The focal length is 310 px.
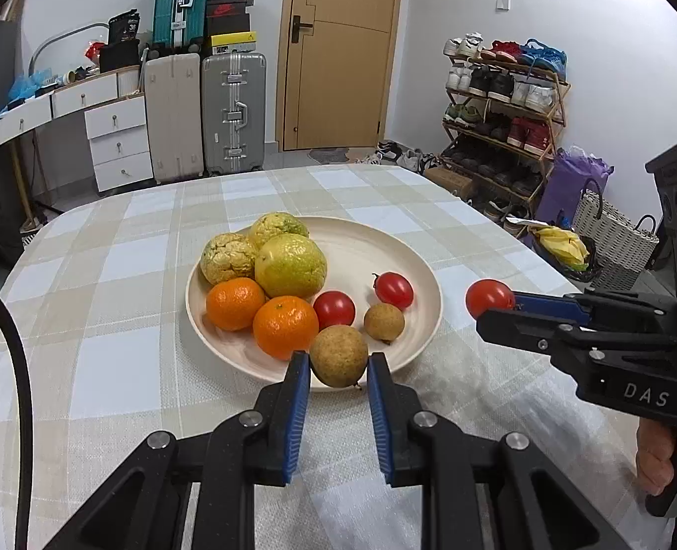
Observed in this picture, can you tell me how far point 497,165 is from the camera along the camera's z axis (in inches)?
68.20

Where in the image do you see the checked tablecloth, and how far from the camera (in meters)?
(113, 346), 0.222 meters

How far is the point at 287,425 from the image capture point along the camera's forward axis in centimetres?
7.7

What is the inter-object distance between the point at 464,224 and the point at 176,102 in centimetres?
208.7

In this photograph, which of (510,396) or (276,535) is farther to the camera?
(510,396)

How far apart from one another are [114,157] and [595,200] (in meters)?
2.808

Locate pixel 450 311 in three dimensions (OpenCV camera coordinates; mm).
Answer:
(119, 38, 306)

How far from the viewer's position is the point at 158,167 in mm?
1870

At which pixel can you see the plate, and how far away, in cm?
(425, 287), 30.2 cm

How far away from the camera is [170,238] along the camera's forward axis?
372 mm

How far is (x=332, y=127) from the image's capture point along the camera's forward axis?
2782mm

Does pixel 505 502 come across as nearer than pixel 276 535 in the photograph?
Yes

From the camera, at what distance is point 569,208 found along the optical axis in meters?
1.150

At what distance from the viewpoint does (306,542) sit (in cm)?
12.7

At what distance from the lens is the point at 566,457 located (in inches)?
6.53

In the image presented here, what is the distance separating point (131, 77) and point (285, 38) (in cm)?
134.9

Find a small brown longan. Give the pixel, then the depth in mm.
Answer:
(338, 355), 122 mm

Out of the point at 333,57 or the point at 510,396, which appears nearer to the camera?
the point at 510,396

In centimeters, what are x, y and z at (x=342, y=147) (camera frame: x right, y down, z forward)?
(4.3, -131.9, 297.4)

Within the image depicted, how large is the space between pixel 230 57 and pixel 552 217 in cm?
222.6
